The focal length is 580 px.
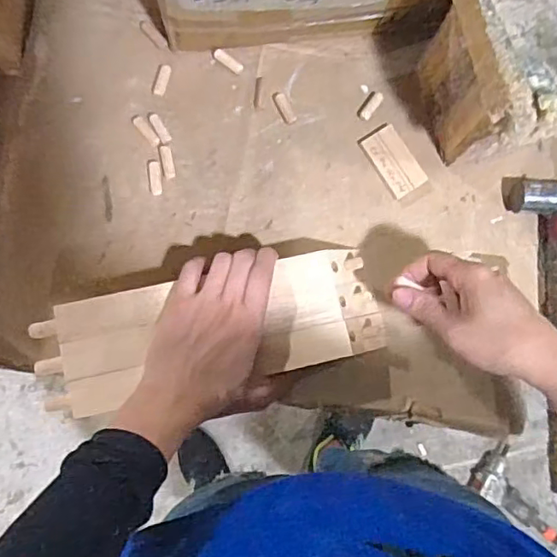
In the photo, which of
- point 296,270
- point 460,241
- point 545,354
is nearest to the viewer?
point 545,354

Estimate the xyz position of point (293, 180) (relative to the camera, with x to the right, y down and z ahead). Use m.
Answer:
(0.014, -0.091, 0.539)

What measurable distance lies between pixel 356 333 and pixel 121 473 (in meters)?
0.23

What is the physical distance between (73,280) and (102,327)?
0.239ft

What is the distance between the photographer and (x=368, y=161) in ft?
1.79

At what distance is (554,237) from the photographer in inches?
21.17

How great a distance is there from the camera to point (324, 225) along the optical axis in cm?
54.4

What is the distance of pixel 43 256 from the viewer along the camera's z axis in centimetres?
50.8

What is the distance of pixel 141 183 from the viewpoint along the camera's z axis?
530 millimetres

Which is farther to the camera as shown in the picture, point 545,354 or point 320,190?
point 320,190

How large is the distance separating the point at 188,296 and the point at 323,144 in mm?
198

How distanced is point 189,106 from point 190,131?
2.6 centimetres

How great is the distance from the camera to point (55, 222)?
0.51 metres

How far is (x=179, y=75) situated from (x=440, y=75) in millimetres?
240

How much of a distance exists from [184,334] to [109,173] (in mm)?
181

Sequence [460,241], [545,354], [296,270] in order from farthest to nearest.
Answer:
[460,241]
[296,270]
[545,354]

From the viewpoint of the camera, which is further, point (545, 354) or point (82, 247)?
point (82, 247)

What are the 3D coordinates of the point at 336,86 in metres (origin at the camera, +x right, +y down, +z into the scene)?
(0.055, -0.184, 0.555)

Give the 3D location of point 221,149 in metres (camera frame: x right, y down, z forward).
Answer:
(-0.053, -0.120, 0.541)

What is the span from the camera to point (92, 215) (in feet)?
1.71

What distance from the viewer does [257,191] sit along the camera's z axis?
537 mm

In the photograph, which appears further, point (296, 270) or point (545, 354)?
point (296, 270)

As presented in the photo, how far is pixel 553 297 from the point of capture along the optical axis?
533 millimetres
